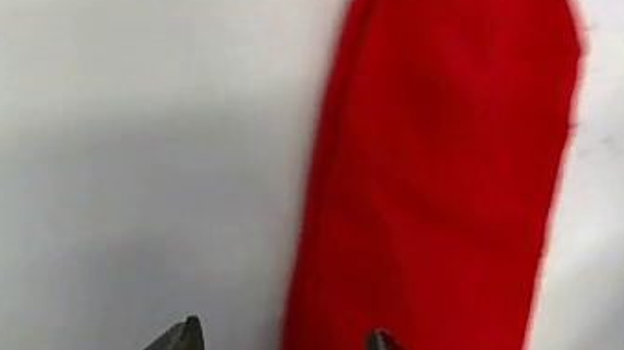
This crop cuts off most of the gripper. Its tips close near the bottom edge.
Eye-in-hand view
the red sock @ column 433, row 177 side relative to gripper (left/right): right
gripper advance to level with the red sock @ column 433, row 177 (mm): 64
